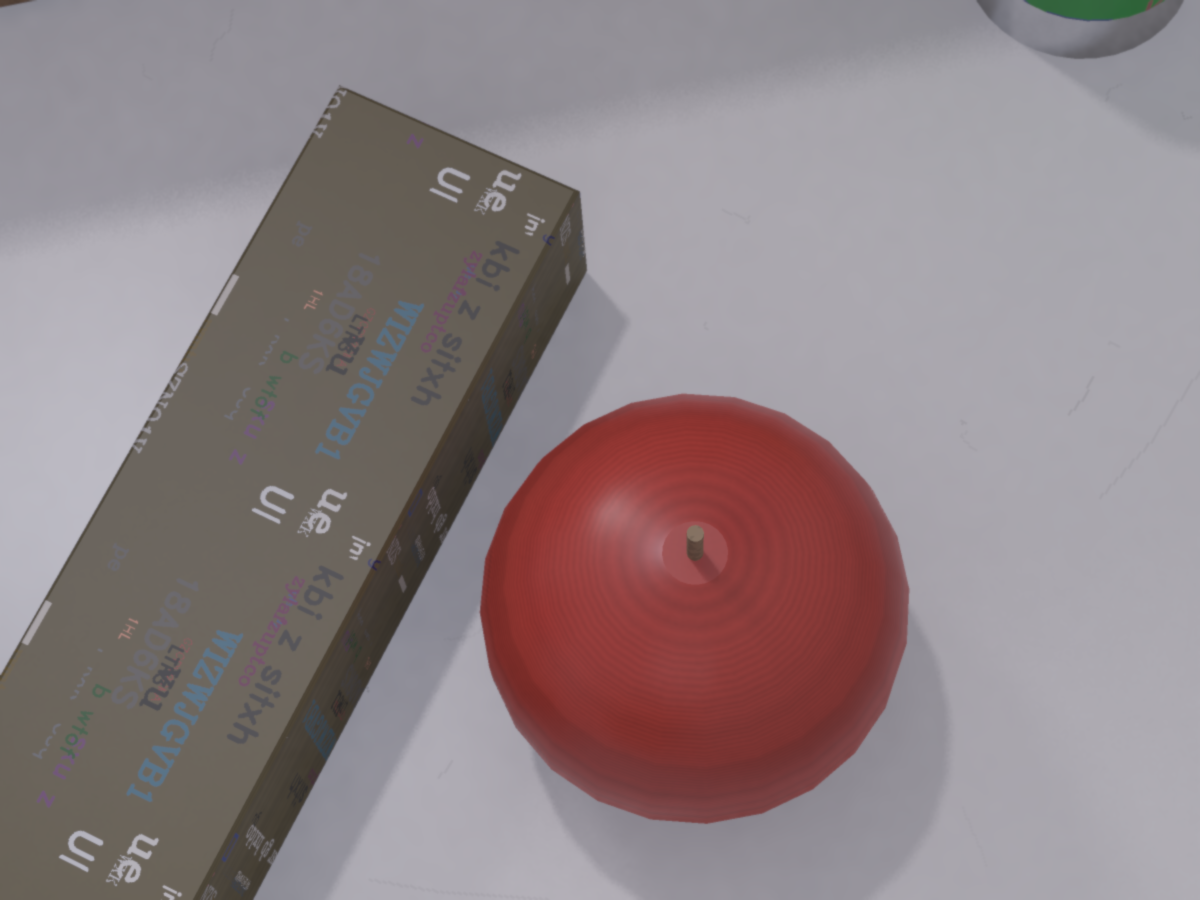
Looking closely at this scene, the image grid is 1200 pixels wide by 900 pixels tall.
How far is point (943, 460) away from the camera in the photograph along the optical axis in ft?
1.520

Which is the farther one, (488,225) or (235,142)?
(235,142)

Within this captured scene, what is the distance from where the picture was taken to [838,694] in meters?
0.399

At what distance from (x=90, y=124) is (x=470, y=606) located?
0.118m

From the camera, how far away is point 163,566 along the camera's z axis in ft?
1.388

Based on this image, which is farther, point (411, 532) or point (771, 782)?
point (411, 532)

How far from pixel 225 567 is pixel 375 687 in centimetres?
4.3

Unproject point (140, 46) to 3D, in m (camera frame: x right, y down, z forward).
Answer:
(-0.086, -0.076, 0.494)

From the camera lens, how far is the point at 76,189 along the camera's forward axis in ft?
1.590

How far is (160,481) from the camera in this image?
428 millimetres

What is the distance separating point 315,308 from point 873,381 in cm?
10.2

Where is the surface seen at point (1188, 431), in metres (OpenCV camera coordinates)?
(0.104, -0.003, 0.464)

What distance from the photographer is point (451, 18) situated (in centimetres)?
49.4

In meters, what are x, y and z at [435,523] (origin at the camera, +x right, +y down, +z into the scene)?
(-0.028, 0.013, 0.448)

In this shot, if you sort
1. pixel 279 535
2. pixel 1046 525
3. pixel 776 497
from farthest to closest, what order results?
pixel 1046 525, pixel 279 535, pixel 776 497

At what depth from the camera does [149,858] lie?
0.408 meters

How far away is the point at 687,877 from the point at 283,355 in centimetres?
11.0

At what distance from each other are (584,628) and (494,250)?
76mm

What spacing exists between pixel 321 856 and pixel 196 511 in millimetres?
64

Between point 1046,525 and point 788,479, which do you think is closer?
point 788,479

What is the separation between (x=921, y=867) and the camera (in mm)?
441

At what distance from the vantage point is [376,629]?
1.446 feet

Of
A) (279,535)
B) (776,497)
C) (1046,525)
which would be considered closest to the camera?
(776,497)
